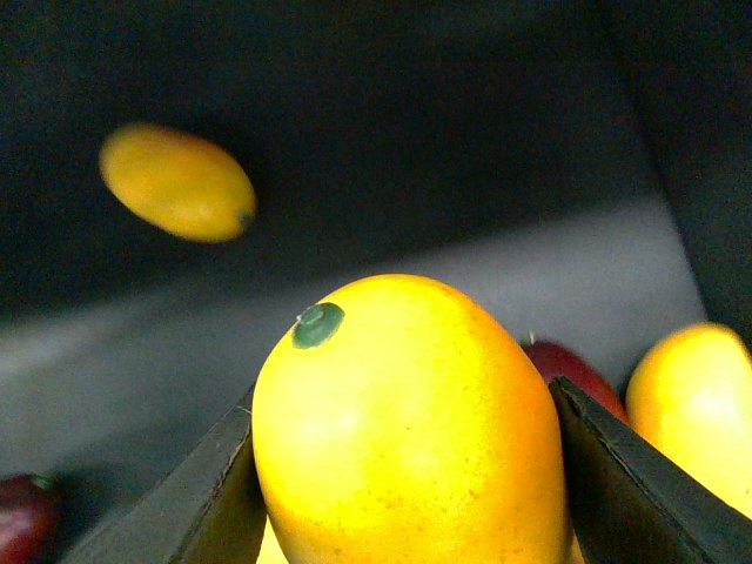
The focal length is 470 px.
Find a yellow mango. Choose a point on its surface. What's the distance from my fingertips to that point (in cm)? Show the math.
Where the fingertips would meet: at (413, 393), depth ≈ 10.0 cm
Yellow mango: at (407, 429), depth ≈ 6.9 cm
Ahead = object depth - fingertip depth = 6.9 - 10.0 = -3.1 cm
Right of the fingertips ≈ -0.3 cm
Down from the fingertips ≈ -0.2 cm
Distance = √(ahead² + right² + down²) = √((-3.1)² + (-0.3)² + (-0.2)²) = 3.1 cm
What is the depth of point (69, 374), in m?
0.336
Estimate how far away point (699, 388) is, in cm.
20.6
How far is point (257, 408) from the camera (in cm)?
7.9
